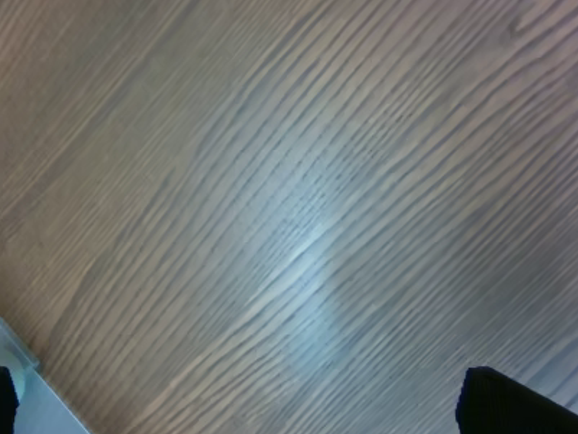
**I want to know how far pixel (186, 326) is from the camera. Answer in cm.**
37.3 cm

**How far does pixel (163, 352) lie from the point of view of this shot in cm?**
37.6 cm

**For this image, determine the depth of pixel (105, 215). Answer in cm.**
39.0 cm

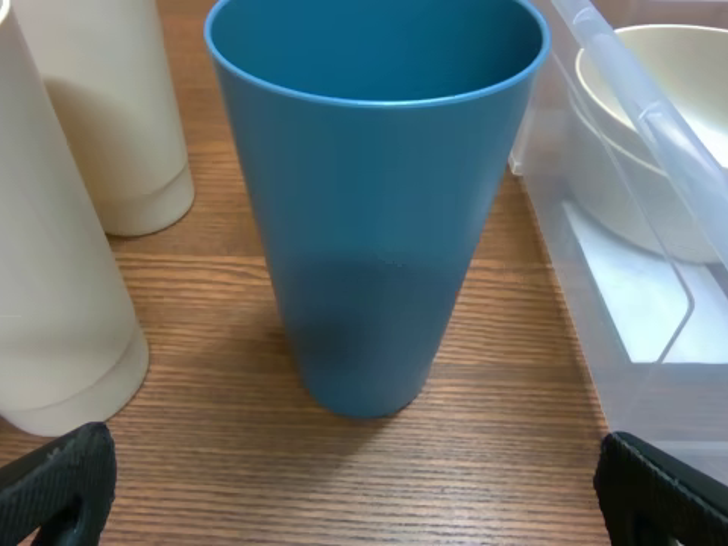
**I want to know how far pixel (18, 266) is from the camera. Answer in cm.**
15.3 cm

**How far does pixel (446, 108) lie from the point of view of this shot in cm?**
10.5 cm

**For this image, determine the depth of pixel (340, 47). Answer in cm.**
16.8 cm

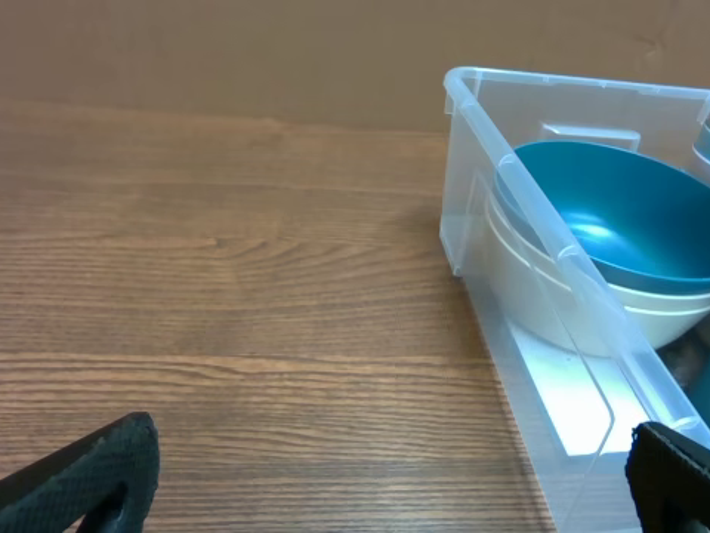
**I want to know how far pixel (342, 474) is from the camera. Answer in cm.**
25.0 cm

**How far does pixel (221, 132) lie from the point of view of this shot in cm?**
55.3 cm

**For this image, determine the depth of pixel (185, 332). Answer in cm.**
32.0 cm

